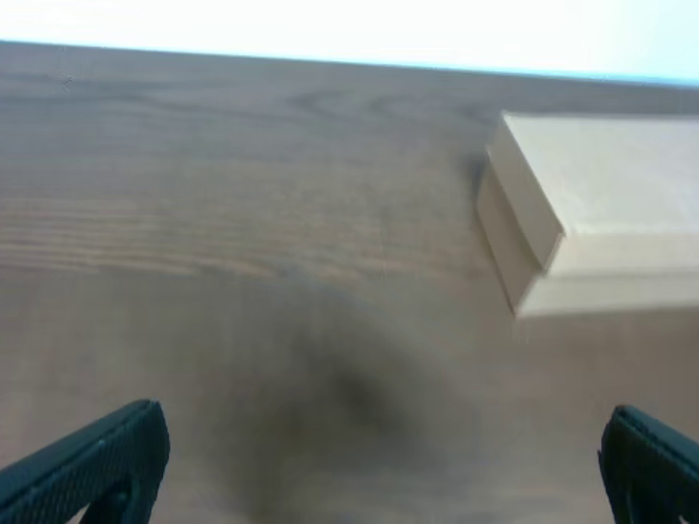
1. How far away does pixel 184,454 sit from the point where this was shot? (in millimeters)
297mm.
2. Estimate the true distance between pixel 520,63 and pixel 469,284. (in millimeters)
380mm.
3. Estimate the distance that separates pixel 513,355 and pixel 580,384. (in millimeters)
52mm.
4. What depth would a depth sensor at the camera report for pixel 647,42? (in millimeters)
586mm.
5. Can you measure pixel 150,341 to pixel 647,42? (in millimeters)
674mm.
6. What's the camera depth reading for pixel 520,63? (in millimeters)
611mm.
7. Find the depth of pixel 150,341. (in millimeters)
346mm.
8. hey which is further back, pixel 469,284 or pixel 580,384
Pixel 469,284.
